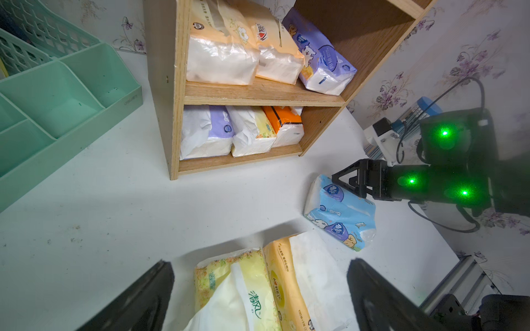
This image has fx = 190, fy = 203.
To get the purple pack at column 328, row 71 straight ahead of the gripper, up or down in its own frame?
up
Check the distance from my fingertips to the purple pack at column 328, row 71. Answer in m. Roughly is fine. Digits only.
0.30
